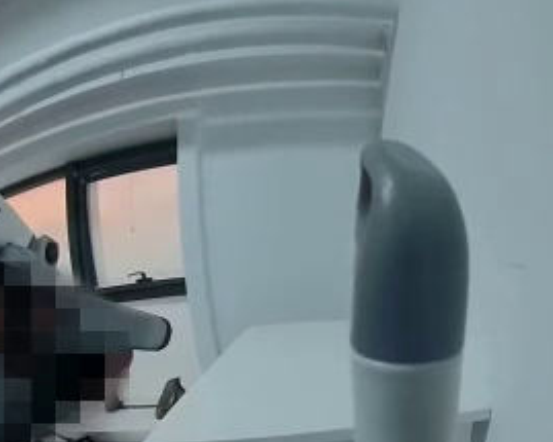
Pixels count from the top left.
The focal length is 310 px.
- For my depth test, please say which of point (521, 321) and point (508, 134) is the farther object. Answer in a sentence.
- Given point (521, 321) and point (508, 134), the farther one from the lens is point (508, 134).
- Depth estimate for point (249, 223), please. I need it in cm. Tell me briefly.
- Point (249, 223) has a depth from the camera of 178.6 cm.
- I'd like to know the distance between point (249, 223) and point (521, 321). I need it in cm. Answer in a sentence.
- In the real scene, point (249, 223) and point (521, 321) are separated by 154.4 cm, point to point.
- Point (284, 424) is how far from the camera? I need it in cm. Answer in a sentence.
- In this image, the depth of point (284, 424) is roughly 44.8 cm.
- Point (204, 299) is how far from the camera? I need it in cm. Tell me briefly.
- The image puts point (204, 299) at a depth of 178.1 cm.
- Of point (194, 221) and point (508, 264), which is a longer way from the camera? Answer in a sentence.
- Between point (194, 221) and point (508, 264), the more distant from the lens is point (194, 221).
